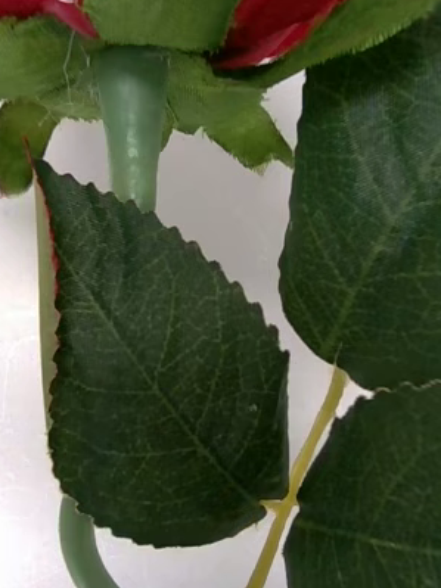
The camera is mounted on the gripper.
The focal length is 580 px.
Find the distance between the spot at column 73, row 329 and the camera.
About 7.0 cm.
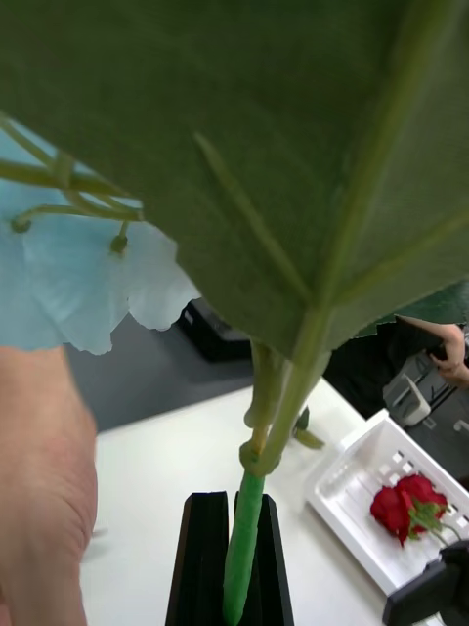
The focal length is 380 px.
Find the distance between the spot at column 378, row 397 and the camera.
About 144.6 cm.
